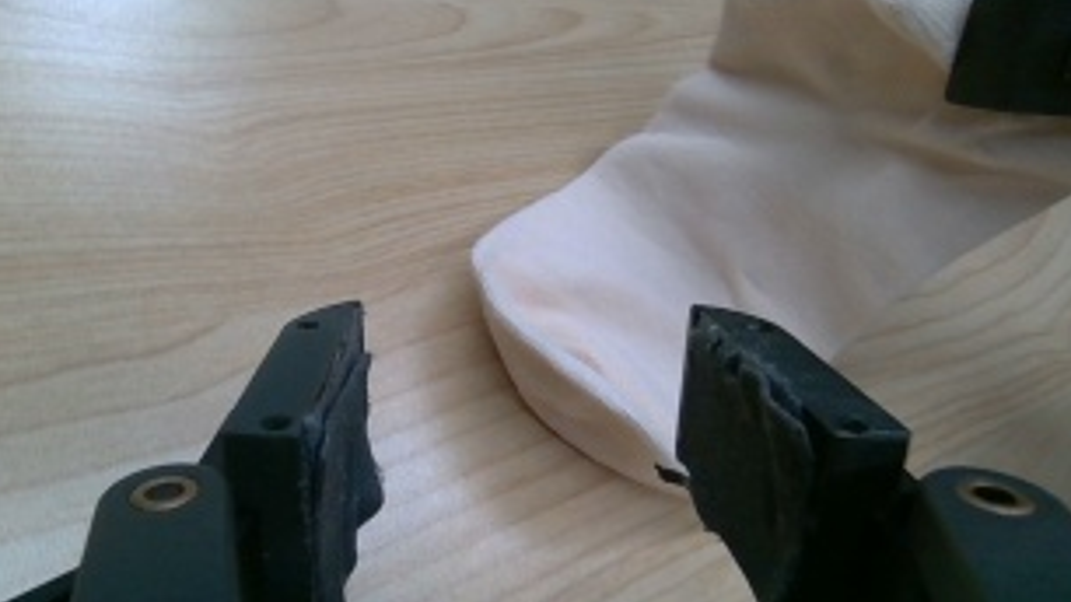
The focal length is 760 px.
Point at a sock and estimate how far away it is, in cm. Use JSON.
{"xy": [803, 187], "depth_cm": 18.5}
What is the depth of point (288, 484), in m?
0.073
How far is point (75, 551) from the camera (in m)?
0.114
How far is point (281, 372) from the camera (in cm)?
8.3
